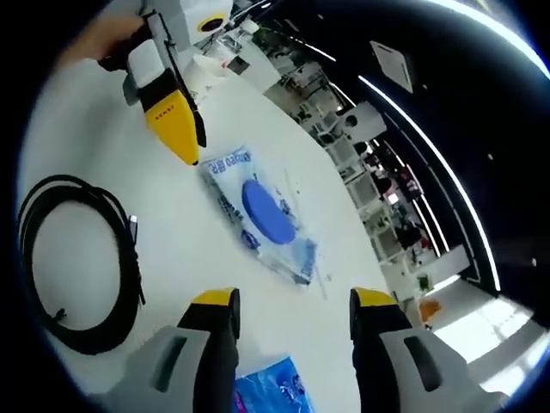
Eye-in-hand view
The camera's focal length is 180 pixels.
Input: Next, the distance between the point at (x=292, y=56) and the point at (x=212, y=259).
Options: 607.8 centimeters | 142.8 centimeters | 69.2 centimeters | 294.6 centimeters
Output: 607.8 centimeters
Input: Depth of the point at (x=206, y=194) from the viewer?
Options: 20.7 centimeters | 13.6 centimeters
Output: 20.7 centimeters
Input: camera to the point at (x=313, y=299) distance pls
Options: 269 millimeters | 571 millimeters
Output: 269 millimeters
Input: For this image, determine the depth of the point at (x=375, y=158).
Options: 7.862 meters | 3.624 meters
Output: 3.624 meters
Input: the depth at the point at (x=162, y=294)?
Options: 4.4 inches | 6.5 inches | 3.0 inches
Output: 4.4 inches
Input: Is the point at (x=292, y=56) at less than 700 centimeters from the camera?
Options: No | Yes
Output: Yes
